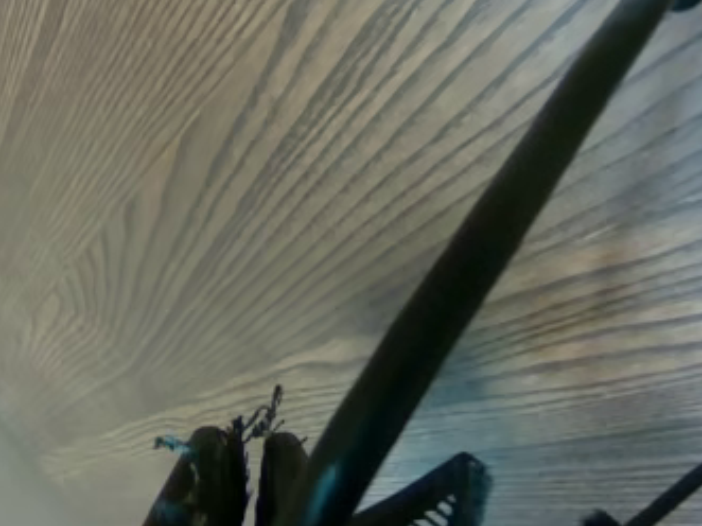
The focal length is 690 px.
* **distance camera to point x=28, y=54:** 13.4 inches
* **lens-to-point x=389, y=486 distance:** 15.0 inches
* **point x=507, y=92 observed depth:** 8.2 inches
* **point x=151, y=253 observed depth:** 15.1 inches
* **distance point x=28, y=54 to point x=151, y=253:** 5.0 inches
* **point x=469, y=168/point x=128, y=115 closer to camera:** Point x=469, y=168
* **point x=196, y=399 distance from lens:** 18.1 inches
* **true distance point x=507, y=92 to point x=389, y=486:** 9.5 inches
